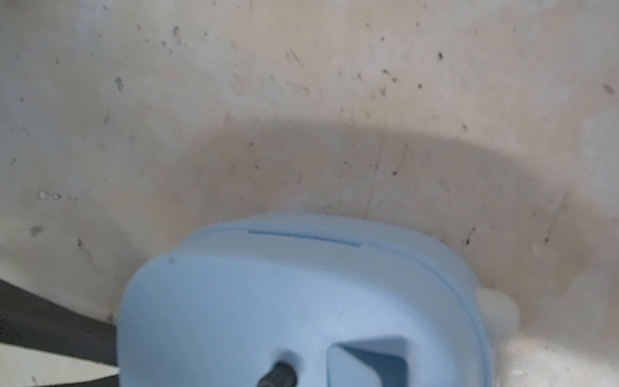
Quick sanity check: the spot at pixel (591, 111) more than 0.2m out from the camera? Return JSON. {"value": false}
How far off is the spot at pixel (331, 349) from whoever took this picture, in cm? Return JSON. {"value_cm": 9}
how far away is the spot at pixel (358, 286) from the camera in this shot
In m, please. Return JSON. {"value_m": 0.09}
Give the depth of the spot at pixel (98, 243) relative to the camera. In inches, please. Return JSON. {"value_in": 7}
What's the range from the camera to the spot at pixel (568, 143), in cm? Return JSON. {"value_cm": 10}
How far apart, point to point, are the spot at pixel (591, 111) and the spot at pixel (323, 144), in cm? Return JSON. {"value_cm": 7}
